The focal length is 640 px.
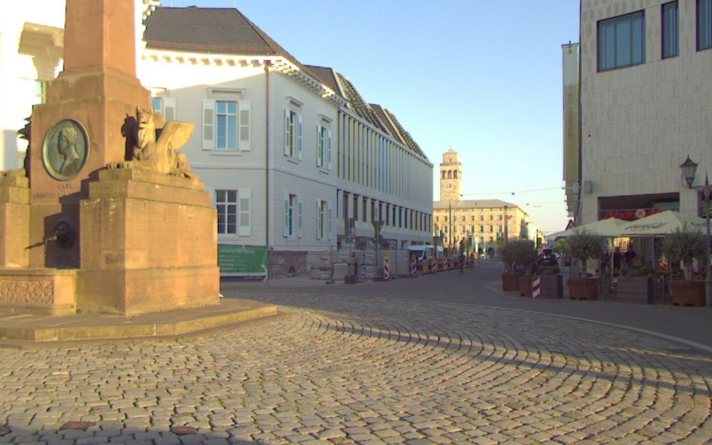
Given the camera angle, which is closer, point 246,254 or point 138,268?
point 138,268

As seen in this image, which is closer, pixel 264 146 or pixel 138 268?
pixel 138 268

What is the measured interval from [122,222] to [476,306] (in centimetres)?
911

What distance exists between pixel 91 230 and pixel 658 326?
412 inches

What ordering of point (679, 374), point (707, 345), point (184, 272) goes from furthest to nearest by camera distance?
point (184, 272) → point (707, 345) → point (679, 374)

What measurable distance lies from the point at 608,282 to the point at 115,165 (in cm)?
2309

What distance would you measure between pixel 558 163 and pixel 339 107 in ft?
66.0

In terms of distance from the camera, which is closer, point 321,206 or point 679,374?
point 679,374

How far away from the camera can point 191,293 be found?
11629mm

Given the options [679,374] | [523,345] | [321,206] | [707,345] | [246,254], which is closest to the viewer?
[679,374]

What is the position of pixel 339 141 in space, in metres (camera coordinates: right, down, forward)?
(-1.47, -6.32, 52.37)

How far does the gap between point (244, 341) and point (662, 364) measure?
5470 millimetres

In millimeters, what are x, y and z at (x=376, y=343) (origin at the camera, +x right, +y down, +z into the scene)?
(287, 1676, 9240)

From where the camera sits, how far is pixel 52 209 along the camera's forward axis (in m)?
11.0

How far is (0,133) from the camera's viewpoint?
28.8 meters

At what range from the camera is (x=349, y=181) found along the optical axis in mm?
54783

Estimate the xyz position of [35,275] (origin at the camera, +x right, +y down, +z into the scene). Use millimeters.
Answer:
(-5133, 821, 9784)

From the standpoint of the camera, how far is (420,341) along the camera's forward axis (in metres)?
9.54

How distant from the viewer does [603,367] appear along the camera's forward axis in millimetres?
8077

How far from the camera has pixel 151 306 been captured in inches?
402

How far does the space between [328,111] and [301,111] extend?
5.55 metres

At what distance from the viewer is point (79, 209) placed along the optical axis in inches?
398

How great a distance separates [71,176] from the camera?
10866mm
